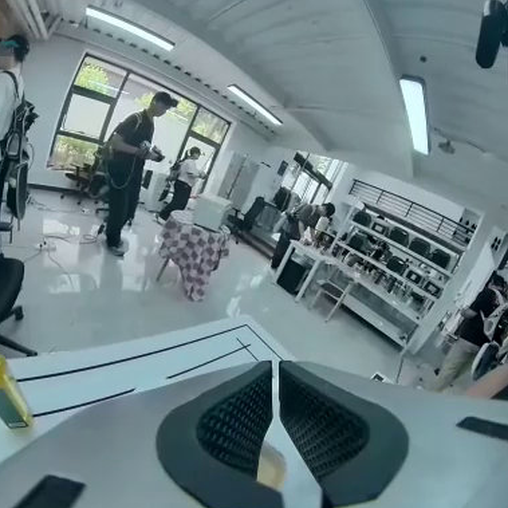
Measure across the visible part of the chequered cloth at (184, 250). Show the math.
True span ≈ 61.3 cm
Endpoints: (162, 238), (217, 269)
Apparent span = √((217 - 162)² + (269 - 238)²) = 63 px
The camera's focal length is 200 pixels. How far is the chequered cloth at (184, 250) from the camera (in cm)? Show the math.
Depth = focal length · true span / apparent span = 200 · 61.3 / 63 = 194.6 cm
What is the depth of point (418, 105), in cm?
135.5
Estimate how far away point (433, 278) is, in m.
2.909
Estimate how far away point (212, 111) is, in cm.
416.8
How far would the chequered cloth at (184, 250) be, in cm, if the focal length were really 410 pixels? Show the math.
Depth = focal length · true span / apparent span = 410 · 61.3 / 63 = 398.9 cm
